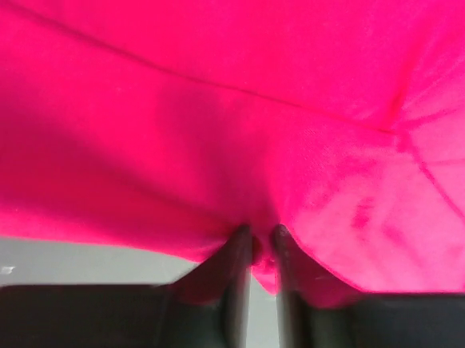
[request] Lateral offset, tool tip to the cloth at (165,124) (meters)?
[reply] For the fingers to line up with the cloth at (165,124), the hand should shift 0.035 m left.
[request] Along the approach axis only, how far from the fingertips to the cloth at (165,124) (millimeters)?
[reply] The axial distance from the jaws to the cloth at (165,124) is 8 mm.
